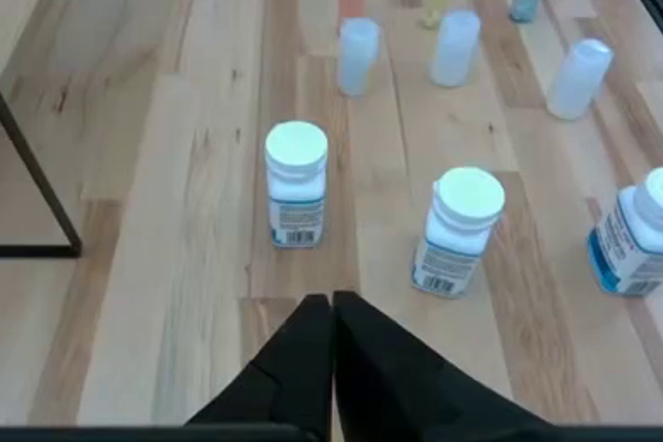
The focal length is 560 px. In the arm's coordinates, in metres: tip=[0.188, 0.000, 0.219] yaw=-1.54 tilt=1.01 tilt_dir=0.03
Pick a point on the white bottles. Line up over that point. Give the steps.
White bottles: at (461, 228)
Going straight down, the gripper lands: below the picture
Offset right in the picture ~ 0.095 m
Offset up in the picture ~ 0.142 m
Picture right, in the arm's axes = (cos(yaw), sin(yaw)) = (cos(-1.54), sin(-1.54)) = (0.031, -1.000)
Picture up, in the arm's axes = (-sin(yaw), cos(yaw)) = (1.000, 0.031)
Move = offset right * picture right + offset up * picture up = 0.095 * (0.031, -1.000) + 0.142 * (1.000, 0.031) = (0.145, -0.091) m
Target = tip + move = (0.188, 0.000) + (0.145, -0.091) = (0.333, -0.091) m
Length of the move = sqrt(0.145**2 + (-0.091)**2) = 0.171 m
Already lined up (within 0.02 m)? 0.171 >= 0.02, so no
